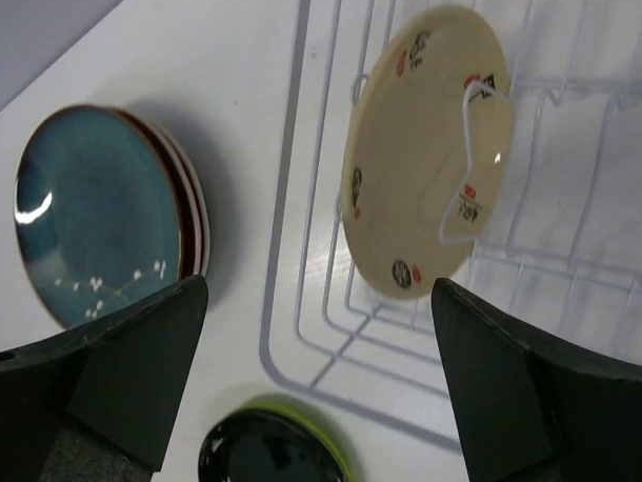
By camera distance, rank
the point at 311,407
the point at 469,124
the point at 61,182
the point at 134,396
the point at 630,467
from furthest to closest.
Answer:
the point at 61,182, the point at 311,407, the point at 469,124, the point at 134,396, the point at 630,467

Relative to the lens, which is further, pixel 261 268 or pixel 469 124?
pixel 261 268

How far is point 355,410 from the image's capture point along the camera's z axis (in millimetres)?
342

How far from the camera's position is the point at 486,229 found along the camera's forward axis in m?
0.276

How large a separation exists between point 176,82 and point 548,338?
0.379 metres

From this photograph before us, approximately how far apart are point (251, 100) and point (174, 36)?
10.3 centimetres

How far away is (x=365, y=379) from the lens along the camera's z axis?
0.334 m

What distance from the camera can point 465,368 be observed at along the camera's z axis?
4.34 inches

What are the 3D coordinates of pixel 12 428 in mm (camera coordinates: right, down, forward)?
(-47, 28, 64)

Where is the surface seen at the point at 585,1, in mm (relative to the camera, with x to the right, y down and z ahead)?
(158, -143, 237)

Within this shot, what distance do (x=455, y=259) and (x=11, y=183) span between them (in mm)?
529

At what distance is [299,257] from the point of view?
346mm

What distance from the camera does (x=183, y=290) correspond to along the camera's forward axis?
0.129 m

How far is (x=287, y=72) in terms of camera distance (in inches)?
12.90

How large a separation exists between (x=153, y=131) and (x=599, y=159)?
31.9cm

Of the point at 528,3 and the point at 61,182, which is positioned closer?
the point at 528,3

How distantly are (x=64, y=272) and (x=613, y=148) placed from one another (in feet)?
1.532

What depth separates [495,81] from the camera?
0.231 m

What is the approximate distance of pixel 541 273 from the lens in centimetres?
26.6

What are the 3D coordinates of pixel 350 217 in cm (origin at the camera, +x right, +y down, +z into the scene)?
(1.3, -1.0, 18.0)

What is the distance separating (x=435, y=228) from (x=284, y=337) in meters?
0.183

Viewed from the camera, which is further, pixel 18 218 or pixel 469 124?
pixel 18 218

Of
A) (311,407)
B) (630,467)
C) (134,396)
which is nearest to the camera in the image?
(630,467)
